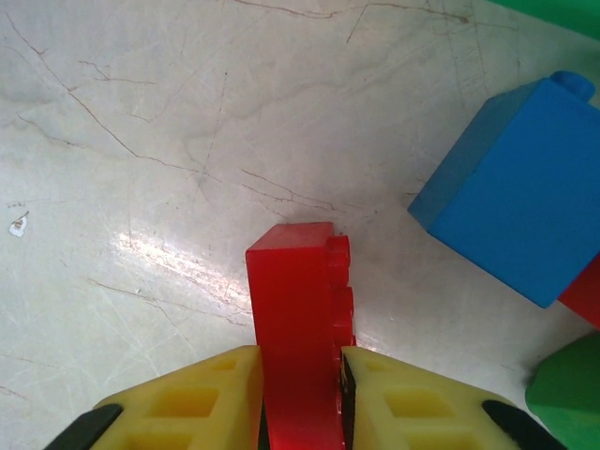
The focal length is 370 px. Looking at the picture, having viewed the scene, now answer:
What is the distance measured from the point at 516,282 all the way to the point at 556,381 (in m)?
0.049

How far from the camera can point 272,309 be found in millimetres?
87

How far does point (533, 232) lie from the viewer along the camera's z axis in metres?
0.078

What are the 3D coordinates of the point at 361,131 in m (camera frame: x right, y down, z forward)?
(0.019, -0.028, 0.109)

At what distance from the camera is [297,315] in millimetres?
86

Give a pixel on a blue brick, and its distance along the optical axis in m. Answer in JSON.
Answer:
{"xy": [511, 197], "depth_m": 0.077}

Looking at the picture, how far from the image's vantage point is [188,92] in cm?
11.4

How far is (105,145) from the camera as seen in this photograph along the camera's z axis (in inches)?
4.79

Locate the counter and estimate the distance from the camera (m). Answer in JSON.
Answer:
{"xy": [142, 140], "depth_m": 0.119}

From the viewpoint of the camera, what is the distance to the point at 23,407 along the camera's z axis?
149mm

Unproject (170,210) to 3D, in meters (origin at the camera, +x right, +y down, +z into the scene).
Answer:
(-0.042, -0.005, 0.123)

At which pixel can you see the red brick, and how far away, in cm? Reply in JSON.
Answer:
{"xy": [298, 319], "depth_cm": 8.6}

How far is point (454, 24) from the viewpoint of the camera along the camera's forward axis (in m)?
0.100

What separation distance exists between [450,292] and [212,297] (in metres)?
0.078

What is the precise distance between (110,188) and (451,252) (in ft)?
0.371

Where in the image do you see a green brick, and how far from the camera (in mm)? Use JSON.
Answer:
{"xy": [567, 385], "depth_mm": 102}

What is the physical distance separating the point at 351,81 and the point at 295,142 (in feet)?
0.078

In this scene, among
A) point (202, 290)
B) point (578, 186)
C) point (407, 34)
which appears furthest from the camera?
point (202, 290)

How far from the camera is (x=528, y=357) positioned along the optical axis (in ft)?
0.377

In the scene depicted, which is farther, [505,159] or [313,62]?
[313,62]

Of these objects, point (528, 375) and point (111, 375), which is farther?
point (111, 375)
